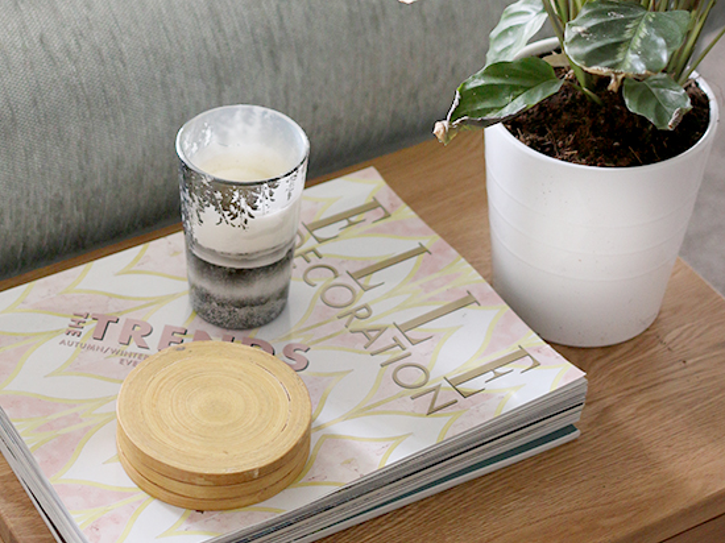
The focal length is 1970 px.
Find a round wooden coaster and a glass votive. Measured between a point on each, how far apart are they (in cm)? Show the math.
Round wooden coaster: pixel (212, 425), depth ≈ 97.6 cm
Glass votive: pixel (241, 210), depth ≈ 103.2 cm
Gap in the image plane ≈ 10.2 cm
Depth gap = 103.2 - 97.6 = 5.6 cm
Distance = sqrt(gap in the image plane^2 + depth gap^2) = sqrt(10.2^2 + 5.6^2) = 11.6 cm
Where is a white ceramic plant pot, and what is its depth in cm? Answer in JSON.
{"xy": [588, 236], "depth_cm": 105.3}
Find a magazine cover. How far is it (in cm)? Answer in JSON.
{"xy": [344, 343], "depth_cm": 106.6}
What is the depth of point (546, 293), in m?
1.09
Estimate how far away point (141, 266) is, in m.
1.12
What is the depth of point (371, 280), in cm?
111.0
